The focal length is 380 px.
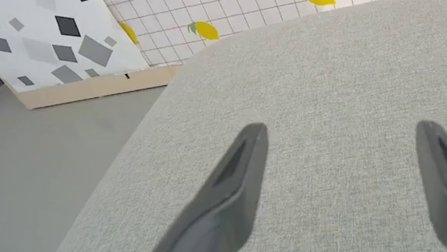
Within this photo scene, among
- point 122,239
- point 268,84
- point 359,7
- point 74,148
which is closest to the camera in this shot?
point 122,239

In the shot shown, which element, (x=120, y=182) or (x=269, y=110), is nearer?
(x=269, y=110)

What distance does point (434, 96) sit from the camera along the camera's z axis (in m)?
0.256

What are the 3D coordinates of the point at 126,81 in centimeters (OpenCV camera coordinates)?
(-30.6, -14.8, 136.3)

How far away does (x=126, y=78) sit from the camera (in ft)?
4.437

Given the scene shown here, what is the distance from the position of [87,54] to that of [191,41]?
36.3 cm

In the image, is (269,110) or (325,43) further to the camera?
(325,43)

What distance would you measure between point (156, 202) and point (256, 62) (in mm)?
184

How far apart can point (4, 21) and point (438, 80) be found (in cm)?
137.1

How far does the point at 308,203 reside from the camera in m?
0.248

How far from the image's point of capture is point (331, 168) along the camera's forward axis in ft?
0.844

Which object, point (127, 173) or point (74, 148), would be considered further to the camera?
point (74, 148)

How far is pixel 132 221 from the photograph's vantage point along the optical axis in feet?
1.079

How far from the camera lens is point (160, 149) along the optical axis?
0.388m

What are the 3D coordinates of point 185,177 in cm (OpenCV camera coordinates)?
(-3.0, 4.2, 33.3)

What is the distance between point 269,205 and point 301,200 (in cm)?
2.3

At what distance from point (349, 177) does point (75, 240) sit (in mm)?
232

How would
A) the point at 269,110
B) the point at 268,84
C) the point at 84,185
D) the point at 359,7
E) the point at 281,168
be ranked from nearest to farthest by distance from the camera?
the point at 281,168 → the point at 269,110 → the point at 268,84 → the point at 359,7 → the point at 84,185

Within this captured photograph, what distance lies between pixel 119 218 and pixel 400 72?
0.260 meters

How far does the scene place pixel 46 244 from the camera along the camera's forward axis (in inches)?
39.84

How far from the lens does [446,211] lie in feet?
0.272

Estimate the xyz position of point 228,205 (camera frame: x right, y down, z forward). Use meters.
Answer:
(0.001, 0.017, 0.083)

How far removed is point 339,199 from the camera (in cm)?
23.8
